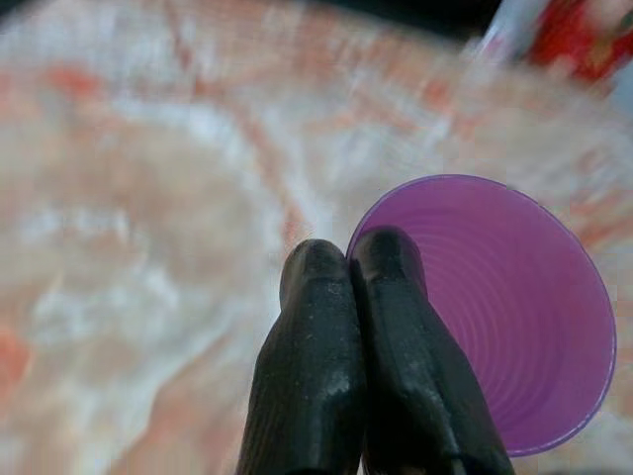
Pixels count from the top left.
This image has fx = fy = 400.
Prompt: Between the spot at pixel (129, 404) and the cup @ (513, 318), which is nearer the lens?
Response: The cup @ (513, 318).

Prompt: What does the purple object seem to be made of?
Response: Plastic

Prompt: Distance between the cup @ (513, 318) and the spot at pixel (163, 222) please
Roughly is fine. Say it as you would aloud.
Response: Two hundred thirty-one millimetres.

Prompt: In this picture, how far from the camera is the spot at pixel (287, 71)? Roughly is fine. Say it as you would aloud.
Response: Four hundred seventy-three millimetres.

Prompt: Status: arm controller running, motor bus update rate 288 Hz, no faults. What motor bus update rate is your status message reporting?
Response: The motor bus update rate is 288 Hz.

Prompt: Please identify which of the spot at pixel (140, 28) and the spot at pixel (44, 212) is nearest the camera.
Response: The spot at pixel (44, 212).

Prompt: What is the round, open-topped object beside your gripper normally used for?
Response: Holding drinks

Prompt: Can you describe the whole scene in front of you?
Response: My two dark gripper fingers are close together at the bottom of the view, next to a purple cup. The surface beneath has a mottled, marble-like pattern in cream, white and reddish orange. In the blurry top right corner there is something red and something whitish.

